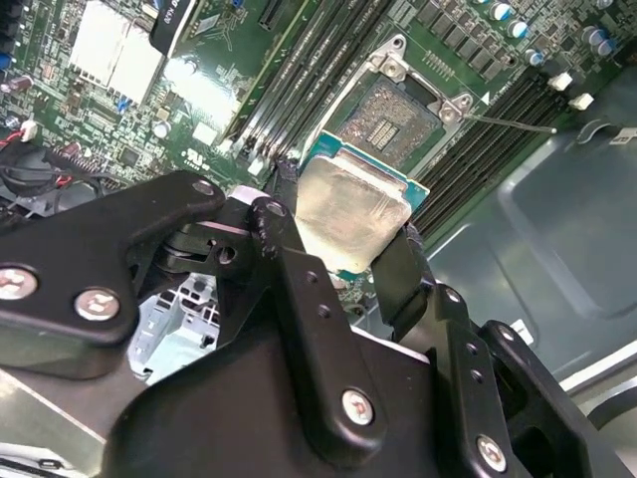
[request] the depth at the surface at 597,17? Reply in plain English.
[reply] Maybe 0.218 m.
[request] How far from the camera would you say the surface at 112,213 is? Reply in plain English.
[reply] Roughly 0.079 m.
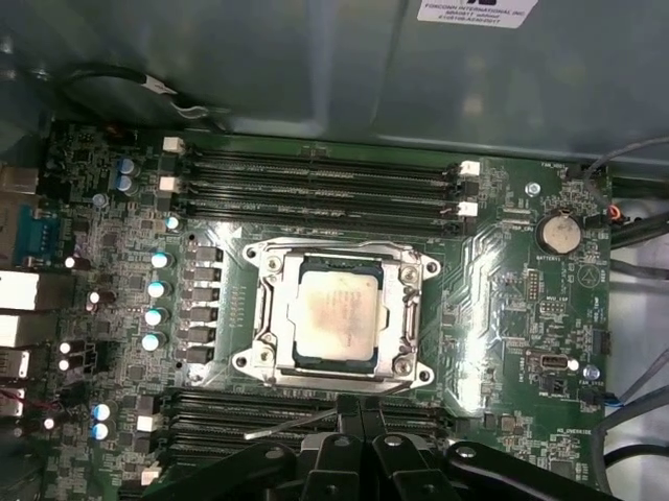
[request] the depth at the surface at 382,225? Reply in plain English.
[reply] Maybe 0.215 m.
[request] How far from the camera would you say the surface at 538,154 is? Reply in plain English.
[reply] Roughly 0.218 m.
